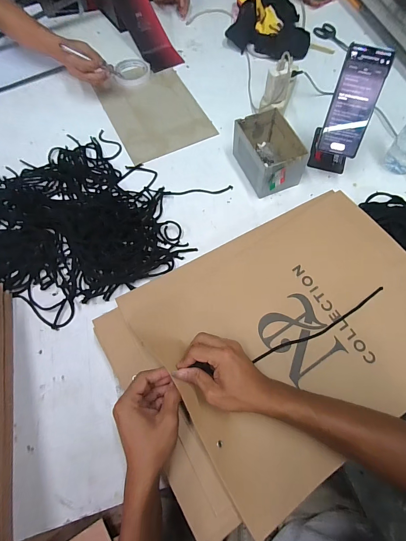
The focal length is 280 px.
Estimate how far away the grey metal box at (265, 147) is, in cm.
58.1
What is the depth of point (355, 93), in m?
0.497
